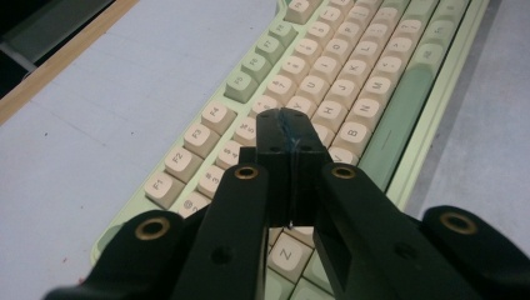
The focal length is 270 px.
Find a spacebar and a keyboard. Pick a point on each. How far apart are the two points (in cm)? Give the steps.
Spacebar: at (380, 159), depth: about 14.4 cm
Keyboard: at (351, 61), depth: about 18.1 cm
Difference across the image: about 6.4 cm
Depth difference = 18.1 - 14.4 = 3.7 cm
Total distance = sqrt(difference across the image^2 + depth difference^2) = sqrt(6.4^2 + 3.7^2) = 7.4 cm
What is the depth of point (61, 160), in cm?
24.6
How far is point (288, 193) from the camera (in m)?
0.087
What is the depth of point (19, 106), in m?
0.322
